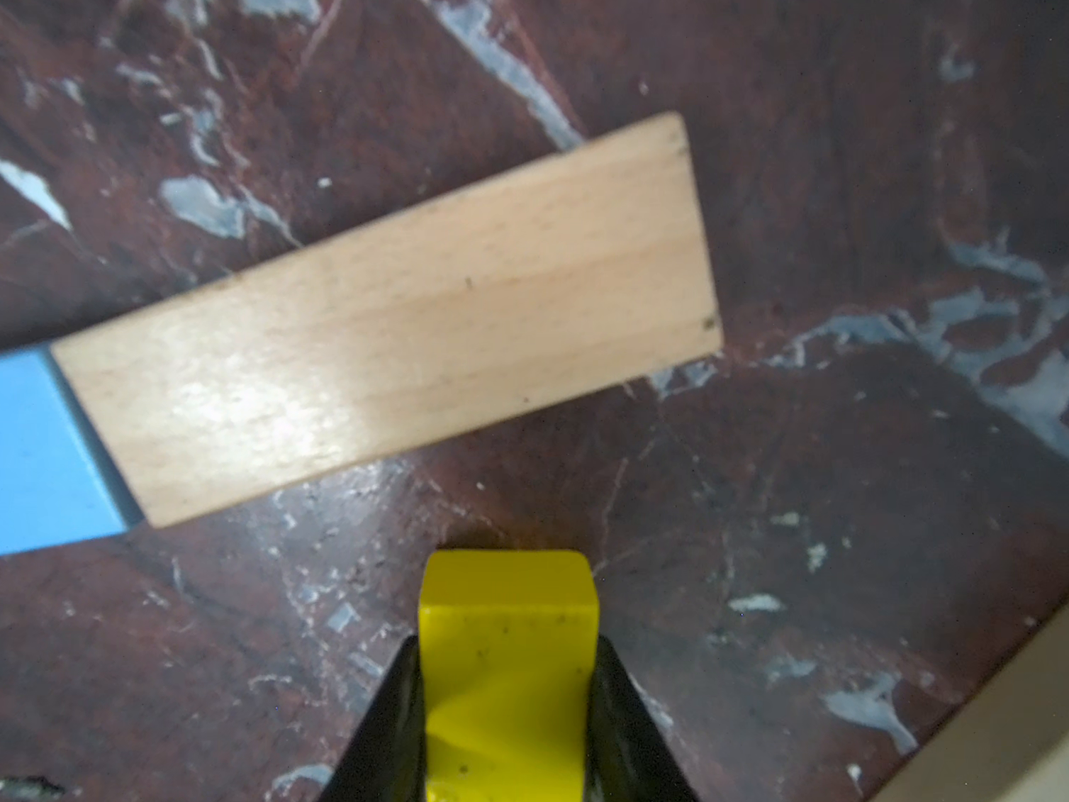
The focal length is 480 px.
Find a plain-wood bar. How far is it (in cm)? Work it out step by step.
Location: (393, 323)
Edges: (108, 448), (702, 227)
Size in pixels = √((702 − 108)² + (448 − 227)²) = 634 px
Actual size ≈ 8.9 cm
Depth = focal length × actual size ÷ size in pixels = 480 × 8.9 ÷ 634 = 6.7 cm
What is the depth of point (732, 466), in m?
0.086
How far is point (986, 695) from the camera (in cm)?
9.8
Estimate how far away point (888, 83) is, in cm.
6.8
